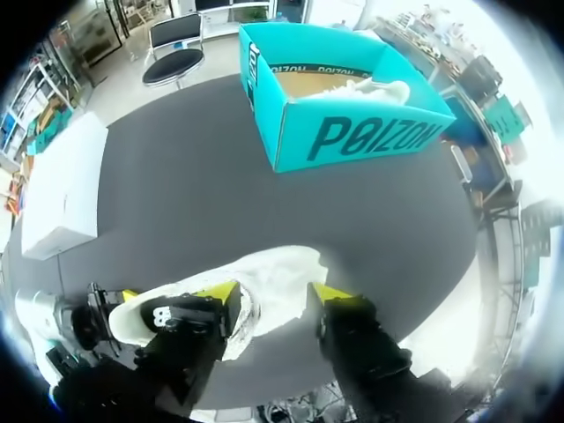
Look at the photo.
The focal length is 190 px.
* **the point at (300, 234) distance from viewpoint (meters):** 0.29
* **less depth (the point at (154, 329) vs the point at (167, 123)):** point at (154, 329)
* **less depth (the point at (153, 102) vs the point at (185, 204)):** point at (185, 204)
* **depth at the point at (318, 350) (meters):** 0.24
* **the point at (247, 228) depth (from camera) (meters):** 0.28
* **distance between the point at (247, 228) and the point at (300, 234) (meters):** 0.08
